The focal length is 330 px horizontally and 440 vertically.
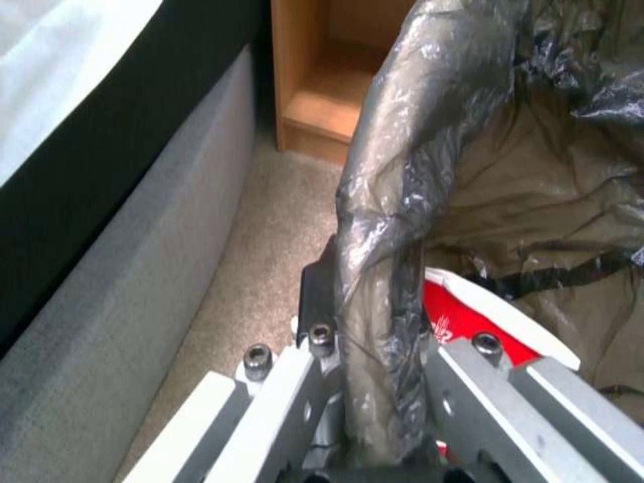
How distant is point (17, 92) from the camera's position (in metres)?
0.152

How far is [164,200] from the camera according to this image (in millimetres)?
354

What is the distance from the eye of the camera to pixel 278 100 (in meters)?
0.607

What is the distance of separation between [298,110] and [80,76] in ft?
1.582

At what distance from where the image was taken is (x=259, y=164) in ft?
2.100

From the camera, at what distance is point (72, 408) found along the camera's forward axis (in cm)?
28.7

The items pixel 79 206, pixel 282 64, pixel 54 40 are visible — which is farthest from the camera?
pixel 282 64

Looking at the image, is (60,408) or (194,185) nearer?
(60,408)

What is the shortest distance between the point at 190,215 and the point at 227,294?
12.6 centimetres

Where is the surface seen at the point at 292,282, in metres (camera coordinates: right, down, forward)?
(-0.042, 0.043, 0.521)

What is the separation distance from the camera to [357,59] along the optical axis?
0.728 m

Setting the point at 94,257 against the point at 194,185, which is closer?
the point at 94,257

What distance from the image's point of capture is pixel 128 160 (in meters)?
0.304

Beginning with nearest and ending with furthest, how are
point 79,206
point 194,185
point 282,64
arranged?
point 79,206
point 194,185
point 282,64

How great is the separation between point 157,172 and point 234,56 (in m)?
0.186

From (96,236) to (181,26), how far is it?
17.9cm

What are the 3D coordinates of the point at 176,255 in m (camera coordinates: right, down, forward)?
(-0.171, 0.008, 0.394)

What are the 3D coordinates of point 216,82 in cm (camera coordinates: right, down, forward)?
(-13.5, -16.0, 43.3)

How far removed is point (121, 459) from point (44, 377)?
16.7cm

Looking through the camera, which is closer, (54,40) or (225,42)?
(54,40)

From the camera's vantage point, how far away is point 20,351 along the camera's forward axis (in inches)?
9.43

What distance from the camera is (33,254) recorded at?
0.231 m

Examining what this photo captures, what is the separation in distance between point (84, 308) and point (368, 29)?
2.244 ft
